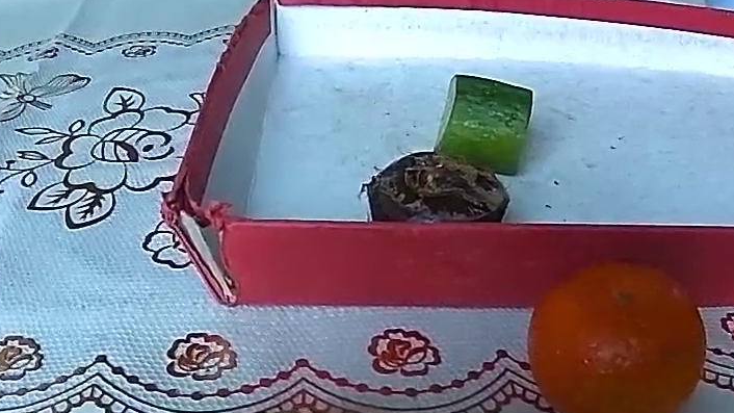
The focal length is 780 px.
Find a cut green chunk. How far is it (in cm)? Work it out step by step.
Position in the image: (488, 114)
Opposite edges: (444, 114), (526, 134)
Size in pixels = √((526 - 444)² + (134 - 114)²) = 84 px
Actual size ≈ 2.9 cm
Depth = focal length · actual size / size in pixels = 780 · 2.9 / 84 = 26.9 cm
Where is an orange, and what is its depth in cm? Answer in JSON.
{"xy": [614, 340], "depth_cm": 16.4}
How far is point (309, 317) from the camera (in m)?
0.214
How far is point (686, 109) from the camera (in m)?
0.312
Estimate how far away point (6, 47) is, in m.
0.406
